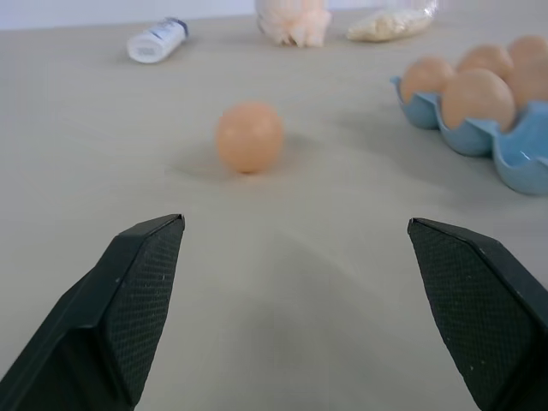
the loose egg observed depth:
19 cm
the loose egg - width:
4 cm
